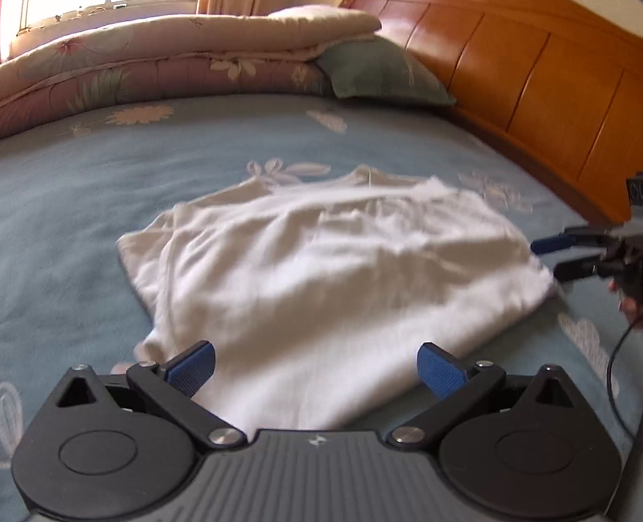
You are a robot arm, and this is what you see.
the point at (406, 388) z-depth	0.194 m
the point at (486, 93) range from camera	0.774 m
camera range to the point at (353, 347)	0.213 m
the point at (342, 254) depth (from camera)	0.266 m
additional distance the point at (518, 38) beyond the point at (330, 143)	0.132 m
distance from the point at (342, 254) to the point at (406, 388)	0.123 m
the point at (271, 159) camera distance	0.416 m
